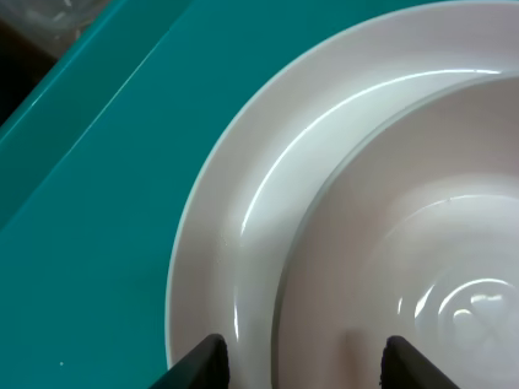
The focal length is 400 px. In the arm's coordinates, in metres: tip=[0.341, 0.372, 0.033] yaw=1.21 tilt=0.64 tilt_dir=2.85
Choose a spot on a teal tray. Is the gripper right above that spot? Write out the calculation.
Teal tray: pixel (43, 236)
Spot straight below the gripper: (307, 344)
Gap right in the image: about -0.096 m
Gap up in the image: about 0.034 m
Image right, in the arm's axes = (cos(yaw), sin(yaw)) = (cos(1.21), sin(1.21)) = (0.353, 0.936)
Image up, in the arm's axes = (-sin(yaw), cos(yaw)) = (-0.936, 0.353)
Move = gap right * image right + gap up * image up = -0.096 * (0.353, 0.936) + 0.034 * (-0.936, 0.353) = (-0.066, -0.078) m
Goal = tip + move = (0.341, 0.372) + (-0.066, -0.078) = (0.275, 0.294) m
Distance to move = sqrt((-0.066)^2 + (-0.078)^2) = 0.102 m
Lined up (within 0.02 m)? 0.102 >= 0.02, so no
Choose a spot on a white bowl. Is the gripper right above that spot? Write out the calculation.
White bowl: pixel (498, 237)
Spot straight below the gripper: (307, 344)
Gap right in the image: about 0.062 m
Gap up in the image: about 0.033 m
Image right, in the arm's axes = (cos(yaw), sin(yaw)) = (cos(1.21), sin(1.21)) = (0.353, 0.936)
Image up, in the arm's axes = (-sin(yaw), cos(yaw)) = (-0.936, 0.353)
Move = gap right * image right + gap up * image up = 0.062 * (0.353, 0.936) + 0.033 * (-0.936, 0.353) = (-0.009, 0.070) m
Goal = tip + move = (0.341, 0.372) + (-0.009, 0.070) = (0.332, 0.442) m
Distance to move = sqrt((-0.009)^2 + 0.070^2) = 0.071 m
Lined up (within 0.02 m)? 0.071 >= 0.02, so no
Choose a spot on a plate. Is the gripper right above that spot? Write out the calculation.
Plate: pixel (433, 46)
Spot straight below the gripper: (307, 344)
Gap right in the image: about 0.042 m
Gap up in the image: about 0.096 m
Image right, in the arm's axes = (cos(yaw), sin(yaw)) = (cos(1.21), sin(1.21)) = (0.353, 0.936)
Image up, in the arm's axes = (-sin(yaw), cos(yaw)) = (-0.936, 0.353)
Move = gap right * image right + gap up * image up = 0.042 * (0.353, 0.936) + 0.096 * (-0.936, 0.353) = (-0.075, 0.073) m
Goal = tip + move = (0.341, 0.372) + (-0.075, 0.073) = (0.266, 0.445) m
Distance to move = sqrt((-0.075)^2 + 0.073^2) = 0.105 m
Lined up (within 0.02 m)? 0.105 >= 0.02, so no
